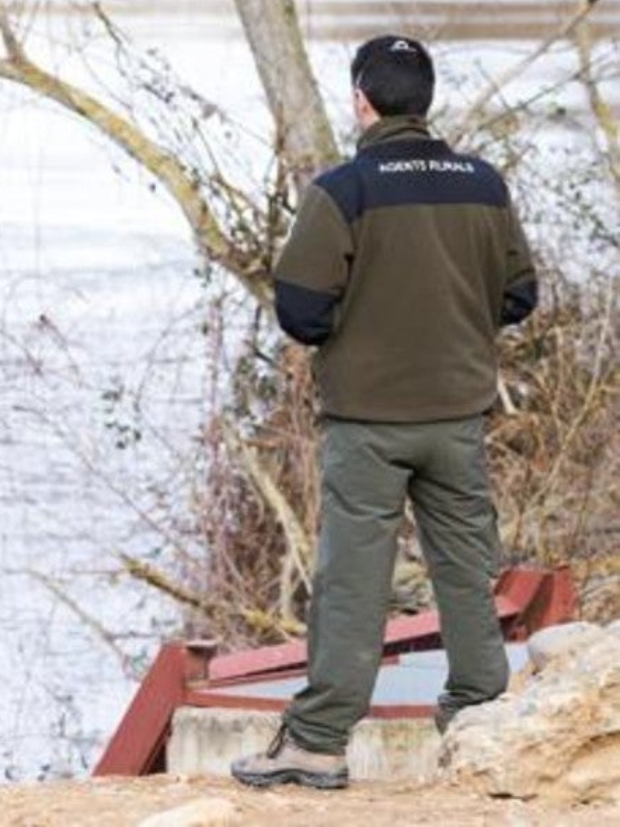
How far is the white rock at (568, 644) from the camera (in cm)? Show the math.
Edge pixels: (527, 667), (601, 627)
Real span ≈ 21.0 cm
Span in pixels = √((601 - 527)² + (667 - 627)²) = 84 px
Focal length ≈ 5860 px
Depth = focal length × real span / span in pixels = 5860 × 21.0 / 84 = 1465.0 cm
